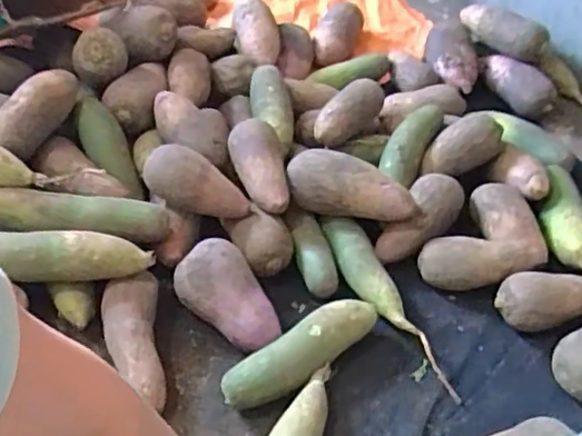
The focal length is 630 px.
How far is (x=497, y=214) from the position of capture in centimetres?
82.3

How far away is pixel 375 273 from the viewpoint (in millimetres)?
762

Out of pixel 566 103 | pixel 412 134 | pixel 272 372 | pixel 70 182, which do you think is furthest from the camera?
pixel 566 103

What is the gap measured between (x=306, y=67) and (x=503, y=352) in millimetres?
559

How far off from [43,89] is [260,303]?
0.38m

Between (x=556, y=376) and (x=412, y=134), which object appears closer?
(x=556, y=376)

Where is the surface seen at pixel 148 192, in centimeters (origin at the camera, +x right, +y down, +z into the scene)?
(-17.8, -3.1, 79.1)

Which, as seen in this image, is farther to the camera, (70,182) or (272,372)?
(70,182)

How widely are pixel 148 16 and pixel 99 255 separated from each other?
41.5 centimetres

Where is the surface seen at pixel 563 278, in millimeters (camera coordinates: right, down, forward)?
(326, 73, 754)

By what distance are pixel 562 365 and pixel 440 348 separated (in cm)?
13.6

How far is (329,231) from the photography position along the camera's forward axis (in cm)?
82.8

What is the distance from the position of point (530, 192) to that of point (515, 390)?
269mm

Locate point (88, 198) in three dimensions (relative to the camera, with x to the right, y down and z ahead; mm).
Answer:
(-241, -23, 757)

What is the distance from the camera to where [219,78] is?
99.6cm

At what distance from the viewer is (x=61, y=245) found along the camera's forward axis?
708 mm

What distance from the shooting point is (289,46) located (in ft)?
3.49

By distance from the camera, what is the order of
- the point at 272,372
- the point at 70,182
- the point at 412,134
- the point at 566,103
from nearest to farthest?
the point at 272,372, the point at 70,182, the point at 412,134, the point at 566,103

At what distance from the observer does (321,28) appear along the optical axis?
1.14 meters

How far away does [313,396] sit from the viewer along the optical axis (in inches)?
26.34

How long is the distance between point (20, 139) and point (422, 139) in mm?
527

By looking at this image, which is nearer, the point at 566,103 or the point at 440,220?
the point at 440,220

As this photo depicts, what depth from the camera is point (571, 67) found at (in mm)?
1033
